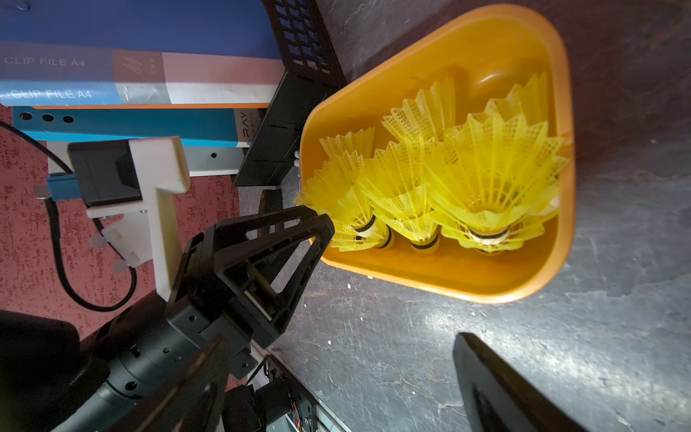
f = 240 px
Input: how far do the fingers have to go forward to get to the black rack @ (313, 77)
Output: Around 25.8 cm to go.
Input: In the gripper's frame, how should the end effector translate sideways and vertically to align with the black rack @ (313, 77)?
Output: The gripper should go 3.5 cm to the left and 9.2 cm up.
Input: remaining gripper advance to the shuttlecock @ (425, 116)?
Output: Close to 13.7 cm.
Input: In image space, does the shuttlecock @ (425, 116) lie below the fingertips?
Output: Nope.
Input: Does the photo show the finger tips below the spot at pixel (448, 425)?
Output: Nope.
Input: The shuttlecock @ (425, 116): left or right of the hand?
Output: Right, as far as I can tell.
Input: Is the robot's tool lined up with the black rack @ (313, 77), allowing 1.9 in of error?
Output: nope
